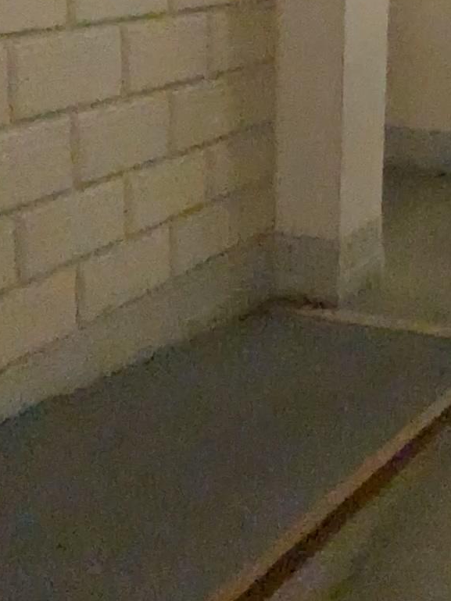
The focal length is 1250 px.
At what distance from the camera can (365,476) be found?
12.8 feet

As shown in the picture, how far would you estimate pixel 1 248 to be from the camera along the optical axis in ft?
13.5

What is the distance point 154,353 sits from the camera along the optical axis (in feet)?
16.2

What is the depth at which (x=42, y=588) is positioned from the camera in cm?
309

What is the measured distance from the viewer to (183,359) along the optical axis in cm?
490

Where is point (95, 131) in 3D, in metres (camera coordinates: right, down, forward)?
(-0.46, -0.61, 4.49)

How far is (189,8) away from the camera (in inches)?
195

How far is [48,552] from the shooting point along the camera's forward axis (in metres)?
3.28

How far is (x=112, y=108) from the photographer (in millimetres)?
4568

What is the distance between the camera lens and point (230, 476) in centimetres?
381
